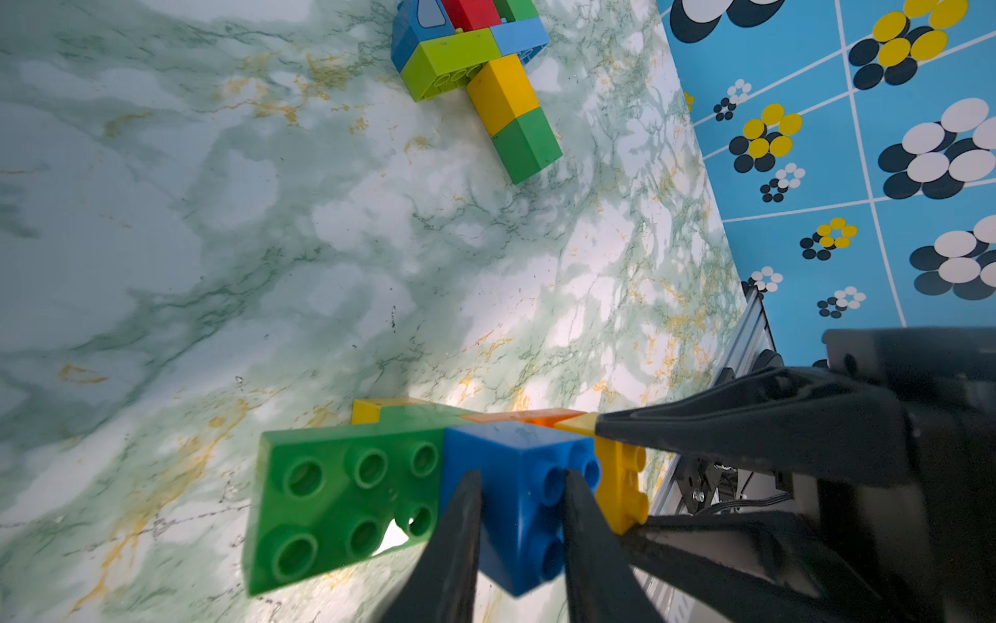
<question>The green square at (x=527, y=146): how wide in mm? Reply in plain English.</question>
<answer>43 mm, roughly.</answer>
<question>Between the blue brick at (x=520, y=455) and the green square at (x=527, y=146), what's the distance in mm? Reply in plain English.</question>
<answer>Somewhere around 218 mm.</answer>
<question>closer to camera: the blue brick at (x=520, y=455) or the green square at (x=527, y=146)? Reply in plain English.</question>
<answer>The blue brick is in front.</answer>
